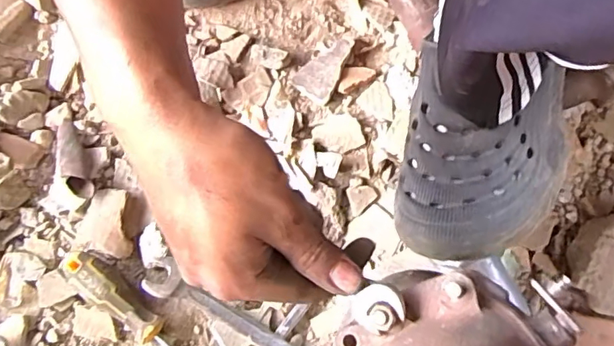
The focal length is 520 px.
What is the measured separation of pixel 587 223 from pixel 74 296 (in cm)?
45.5

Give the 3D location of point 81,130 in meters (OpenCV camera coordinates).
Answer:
(-0.216, -0.041, 0.494)

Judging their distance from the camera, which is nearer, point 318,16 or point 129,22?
point 129,22

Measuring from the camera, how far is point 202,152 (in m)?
0.230

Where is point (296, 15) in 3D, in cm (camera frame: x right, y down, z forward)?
(-1.2, -16.3, 54.3)

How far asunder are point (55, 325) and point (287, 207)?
0.296 metres

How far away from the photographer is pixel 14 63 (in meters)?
0.520

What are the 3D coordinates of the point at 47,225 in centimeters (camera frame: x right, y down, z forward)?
(-23.0, 4.6, 45.7)

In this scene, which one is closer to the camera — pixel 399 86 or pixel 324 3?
pixel 399 86

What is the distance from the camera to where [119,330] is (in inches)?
17.13

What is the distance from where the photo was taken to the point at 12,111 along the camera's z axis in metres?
0.481

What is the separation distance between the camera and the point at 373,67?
533 millimetres

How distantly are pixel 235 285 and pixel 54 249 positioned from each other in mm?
278

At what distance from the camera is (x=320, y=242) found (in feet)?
0.858

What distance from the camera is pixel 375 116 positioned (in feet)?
1.650

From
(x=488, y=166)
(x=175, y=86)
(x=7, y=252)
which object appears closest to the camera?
(x=175, y=86)

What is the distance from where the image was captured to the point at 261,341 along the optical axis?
0.427 meters

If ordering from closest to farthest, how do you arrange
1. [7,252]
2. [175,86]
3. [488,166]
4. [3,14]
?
[175,86] < [488,166] < [7,252] < [3,14]

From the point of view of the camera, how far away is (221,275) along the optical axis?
0.244 metres

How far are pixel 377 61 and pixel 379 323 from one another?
330mm

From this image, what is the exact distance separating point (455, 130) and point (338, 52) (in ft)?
0.580

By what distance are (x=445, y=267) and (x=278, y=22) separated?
301mm
